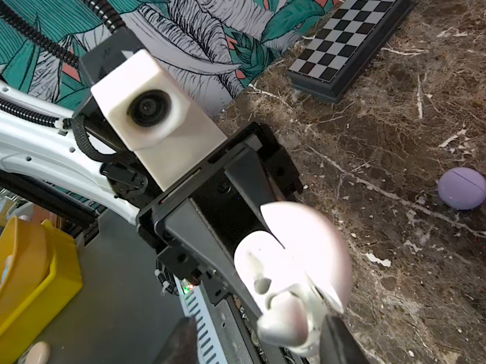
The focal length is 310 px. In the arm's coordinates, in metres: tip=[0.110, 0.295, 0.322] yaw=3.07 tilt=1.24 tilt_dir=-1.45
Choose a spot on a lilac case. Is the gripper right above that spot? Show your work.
Lilac case: pixel (463, 188)
Where the gripper would land: (279, 342)
Gap right in the picture ≈ 0.119 m
Gap up in the picture ≈ 0.190 m
Picture right, in the arm's axes = (cos(yaw), sin(yaw)) = (cos(3.07), sin(3.07)) = (-0.997, 0.072)
Picture up, in the arm's axes = (-sin(yaw), cos(yaw)) = (-0.072, -0.997)
Move = gap right · picture right + gap up · picture up = 0.119 · (-0.997, 0.072) + 0.190 · (-0.072, -0.997) = (-0.132, -0.181) m
Goal = tip + move = (0.110, 0.295) + (-0.132, -0.181) = (-0.022, 0.114) m
Length of the move = √((-0.132)² + (-0.181)²) = 0.224 m
Lined up (within 0.02 m)? 0.224 ≥ 0.02, so no
